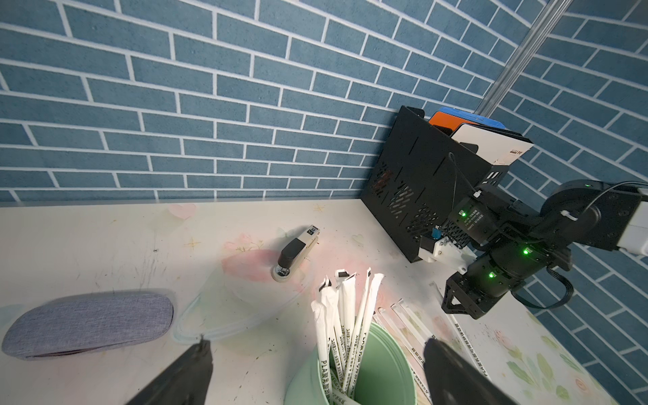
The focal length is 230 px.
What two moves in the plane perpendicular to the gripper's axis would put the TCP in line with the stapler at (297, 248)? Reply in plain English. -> To line the gripper up with the stapler at (297, 248) in its own frame, it should move 36 millimetres to the left and 158 millimetres down.
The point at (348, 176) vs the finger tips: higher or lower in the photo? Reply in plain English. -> The point at (348, 176) is higher in the photo.
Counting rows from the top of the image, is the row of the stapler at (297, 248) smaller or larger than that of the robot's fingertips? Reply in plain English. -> The row number is smaller for the stapler at (297, 248).
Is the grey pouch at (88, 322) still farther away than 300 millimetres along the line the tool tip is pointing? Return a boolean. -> false
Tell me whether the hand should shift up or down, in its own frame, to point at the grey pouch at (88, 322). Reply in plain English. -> In gripper coordinates, the vertical direction toward the grey pouch at (88, 322) is down.
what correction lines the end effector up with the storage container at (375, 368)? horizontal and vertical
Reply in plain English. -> The offset is 65 millimetres to the right and 164 millimetres down.
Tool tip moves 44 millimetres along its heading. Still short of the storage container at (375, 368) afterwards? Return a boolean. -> true
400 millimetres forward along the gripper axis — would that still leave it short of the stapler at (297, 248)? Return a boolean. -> false
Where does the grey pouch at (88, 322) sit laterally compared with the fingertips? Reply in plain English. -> 290 millimetres to the left, approximately.
